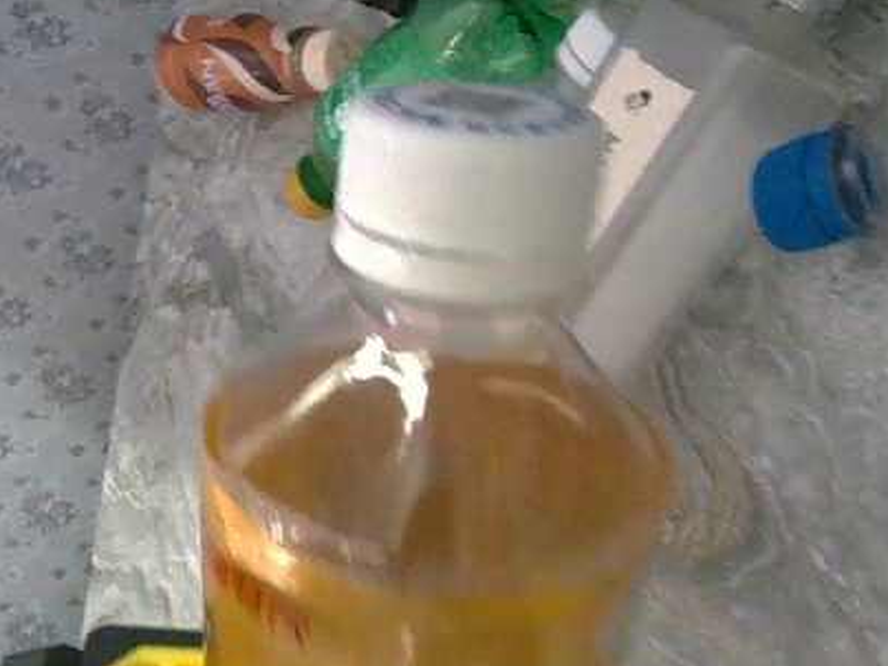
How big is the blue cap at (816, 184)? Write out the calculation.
True size ≈ 2.9 cm
Edges: (801, 138), (836, 243)
Size in the image = √((836 − 801)² + (243 − 138)²) = 111 px
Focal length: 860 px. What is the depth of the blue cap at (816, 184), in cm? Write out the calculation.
Depth = focal length × true size / size in the image = 860 × 2.9 / 111 = 22.5 cm
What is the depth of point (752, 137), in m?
0.245
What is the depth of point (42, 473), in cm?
76.6
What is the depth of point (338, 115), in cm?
37.7
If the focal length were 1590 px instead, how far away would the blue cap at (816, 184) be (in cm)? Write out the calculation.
Depth = focal length × true size / size in the image = 1590 × 2.9 / 111 = 41.5 cm
